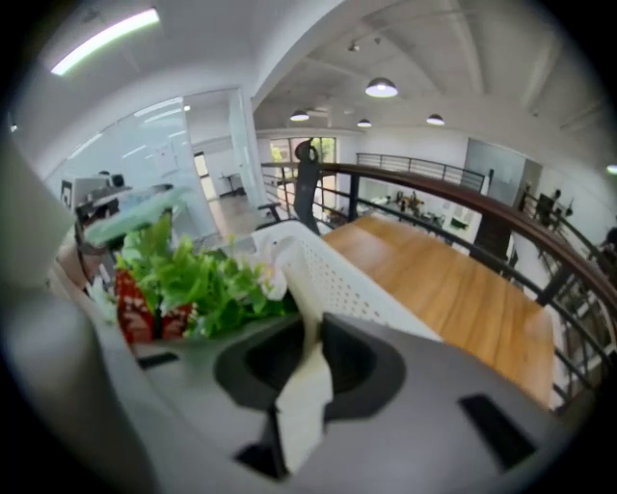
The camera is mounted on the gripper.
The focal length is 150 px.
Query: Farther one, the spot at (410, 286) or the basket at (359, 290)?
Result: spot at (410, 286)
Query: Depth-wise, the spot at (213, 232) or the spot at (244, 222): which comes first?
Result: spot at (213, 232)
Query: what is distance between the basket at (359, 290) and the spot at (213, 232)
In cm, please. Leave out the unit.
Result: 280.5
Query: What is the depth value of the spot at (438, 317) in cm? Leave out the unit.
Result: 28.8
